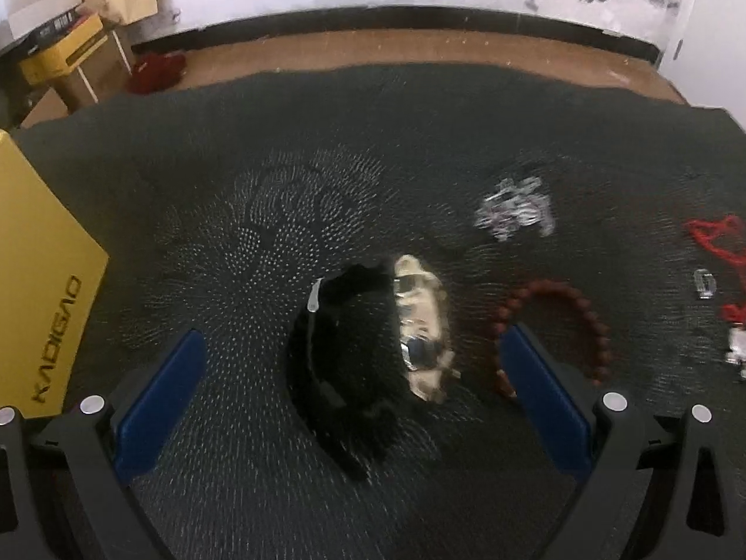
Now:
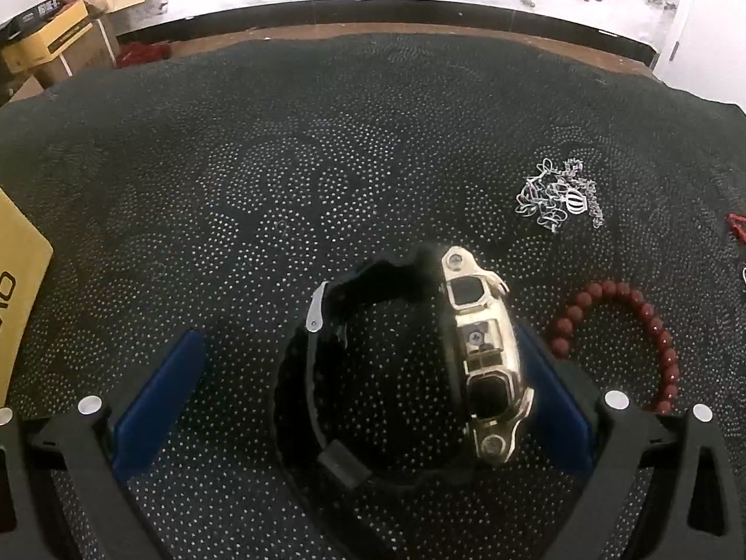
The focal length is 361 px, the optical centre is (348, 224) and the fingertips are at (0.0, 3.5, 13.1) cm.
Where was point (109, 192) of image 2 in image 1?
[153, 211]
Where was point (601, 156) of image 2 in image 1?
[560, 173]
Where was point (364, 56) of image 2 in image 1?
[360, 89]
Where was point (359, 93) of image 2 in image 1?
[355, 125]
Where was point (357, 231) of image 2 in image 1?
[348, 241]
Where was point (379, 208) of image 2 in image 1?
[366, 223]
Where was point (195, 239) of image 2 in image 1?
[227, 248]
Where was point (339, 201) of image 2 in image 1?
[336, 218]
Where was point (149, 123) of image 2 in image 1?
[181, 152]
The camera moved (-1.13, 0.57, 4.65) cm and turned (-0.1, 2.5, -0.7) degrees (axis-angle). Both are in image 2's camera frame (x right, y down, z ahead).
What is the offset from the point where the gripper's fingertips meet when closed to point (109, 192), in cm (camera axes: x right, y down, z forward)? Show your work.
Same point in image 1: (153, 211)
Lens distortion: too large to triangulate
Estimated depth ≈ 15.6 cm
Right of the camera ≈ -12.3 cm
Down from the camera ≈ -1.7 cm
Offset = (right, down, depth) - fingertips = (-12.3, -1.7, 15.6) - (0.0, 3.5, 13.1) = (-12.3, -5.2, 2.5) cm
Between the fingers? no
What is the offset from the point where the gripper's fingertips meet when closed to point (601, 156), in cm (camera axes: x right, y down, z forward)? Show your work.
Same point in image 1: (560, 173)
Lens distortion: too large to triangulate
Estimated depth ≈ 16.1 cm
Right of the camera ≈ 14.0 cm
Down from the camera ≈ -3.7 cm
Offset = (right, down, depth) - fingertips = (14.0, -3.7, 16.1) - (0.0, 3.5, 13.1) = (14.0, -7.2, 3.0) cm
Between the fingers? no
